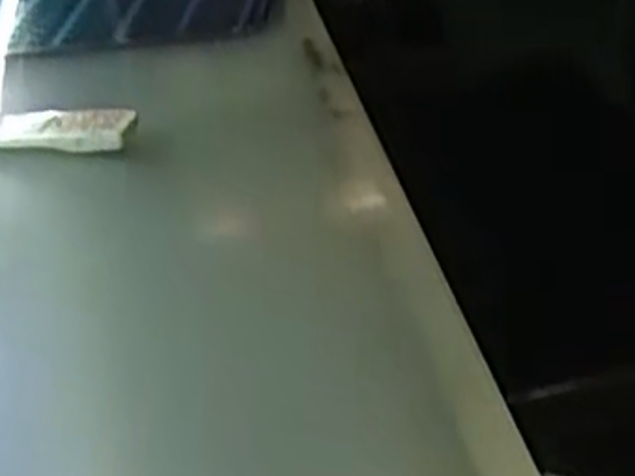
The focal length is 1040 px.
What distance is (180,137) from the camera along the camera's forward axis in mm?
1162

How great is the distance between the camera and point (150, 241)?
0.910m

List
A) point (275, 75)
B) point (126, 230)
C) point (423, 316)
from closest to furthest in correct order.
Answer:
1. point (423, 316)
2. point (126, 230)
3. point (275, 75)

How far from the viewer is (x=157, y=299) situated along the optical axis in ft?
2.981

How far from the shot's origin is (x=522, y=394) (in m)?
1.411

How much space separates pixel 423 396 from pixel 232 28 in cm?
51.8

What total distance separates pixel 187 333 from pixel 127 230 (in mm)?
104

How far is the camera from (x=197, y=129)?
115.5cm

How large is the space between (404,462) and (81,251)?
36.7 cm

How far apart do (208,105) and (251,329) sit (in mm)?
310

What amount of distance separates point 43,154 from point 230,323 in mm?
225

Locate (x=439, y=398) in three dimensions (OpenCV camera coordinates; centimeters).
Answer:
(8.2, 10.8, 69.5)

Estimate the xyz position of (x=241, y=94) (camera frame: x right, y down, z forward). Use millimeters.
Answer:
(-81, -153, 1114)

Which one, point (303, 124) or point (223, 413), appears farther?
point (303, 124)

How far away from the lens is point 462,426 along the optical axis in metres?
0.663

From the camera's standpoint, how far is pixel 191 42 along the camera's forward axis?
108.8cm

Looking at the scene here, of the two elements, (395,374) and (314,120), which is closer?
(395,374)

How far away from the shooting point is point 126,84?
1.138 m

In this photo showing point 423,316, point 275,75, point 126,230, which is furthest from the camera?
point 275,75

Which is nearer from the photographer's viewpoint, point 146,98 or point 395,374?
point 395,374

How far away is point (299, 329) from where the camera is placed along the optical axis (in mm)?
926

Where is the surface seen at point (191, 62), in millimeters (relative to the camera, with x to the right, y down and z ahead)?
(-133, -185, 1105)

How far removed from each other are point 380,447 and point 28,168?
411mm
